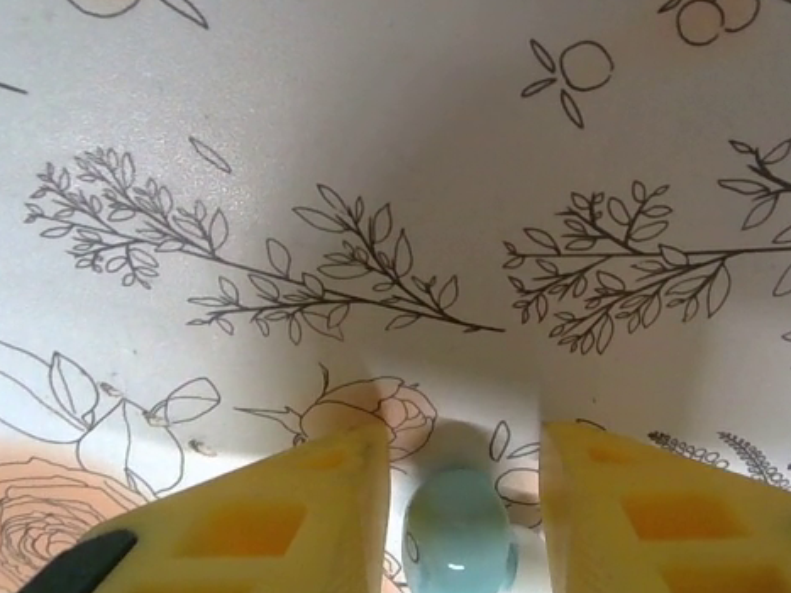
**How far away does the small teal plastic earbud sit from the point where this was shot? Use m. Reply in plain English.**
0.091 meters.

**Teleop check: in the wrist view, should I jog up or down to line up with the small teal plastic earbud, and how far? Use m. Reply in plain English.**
Go 0.009 meters down.

